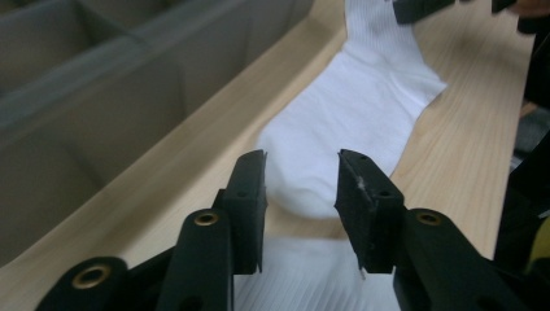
Which one is more in the foreground, pixel [419, 141] or pixel [350, 52]?
Answer:
Pixel [419, 141]
Depth to pixel [343, 162], please. Answer in centimeters.
Answer:
About 9.7 cm
depth of pixel [427, 176]
Answer in centimeters.
Answer:
About 19.7 cm
